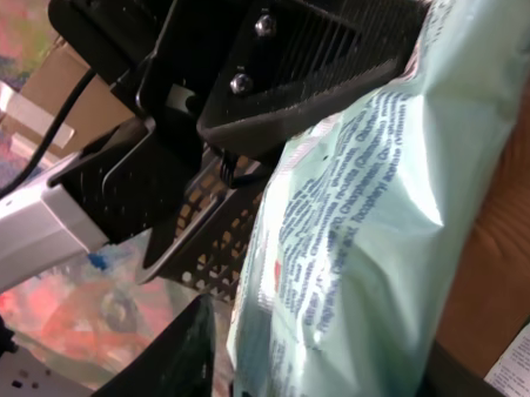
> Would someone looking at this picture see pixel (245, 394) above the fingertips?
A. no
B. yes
A
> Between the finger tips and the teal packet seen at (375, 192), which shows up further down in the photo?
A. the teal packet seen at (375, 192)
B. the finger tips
B
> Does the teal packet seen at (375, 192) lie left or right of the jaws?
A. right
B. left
A
